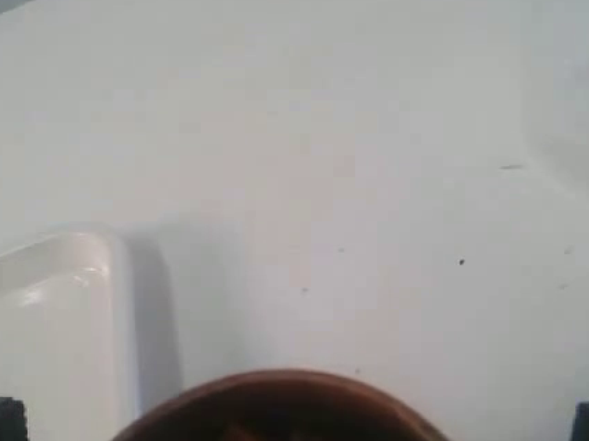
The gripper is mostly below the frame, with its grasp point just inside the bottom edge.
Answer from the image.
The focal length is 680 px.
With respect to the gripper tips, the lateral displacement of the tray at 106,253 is 67 millimetres to the left.
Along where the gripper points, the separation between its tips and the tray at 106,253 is 130 millimetres.
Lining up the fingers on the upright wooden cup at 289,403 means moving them 1 millimetre to the left and 14 millimetres up.
